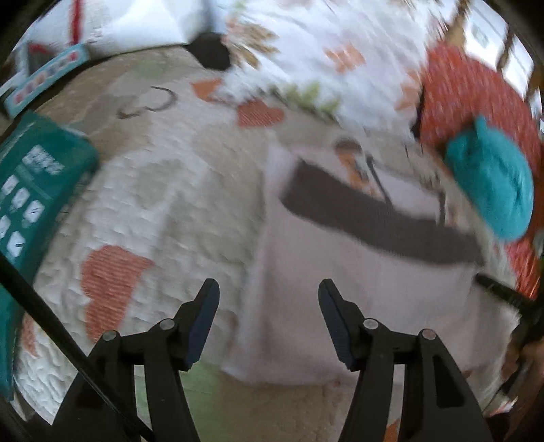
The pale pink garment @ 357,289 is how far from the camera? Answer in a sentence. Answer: It's 18.5 cm away.
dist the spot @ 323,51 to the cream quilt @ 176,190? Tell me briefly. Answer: roughly 32.9 cm
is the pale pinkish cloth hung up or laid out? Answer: laid out, a bit rumpled
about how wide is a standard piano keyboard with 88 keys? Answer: it's about 1.2 metres wide, or roughly 4 feet.
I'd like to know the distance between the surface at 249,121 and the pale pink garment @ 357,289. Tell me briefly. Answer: Just about 26.6 cm.
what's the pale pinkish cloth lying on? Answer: it's lying on a patterned bedspread.
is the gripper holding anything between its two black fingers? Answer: no, the gap between the fingers looks empty.
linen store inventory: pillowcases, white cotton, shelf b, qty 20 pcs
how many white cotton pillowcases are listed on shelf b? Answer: there are 20 pieces listed.
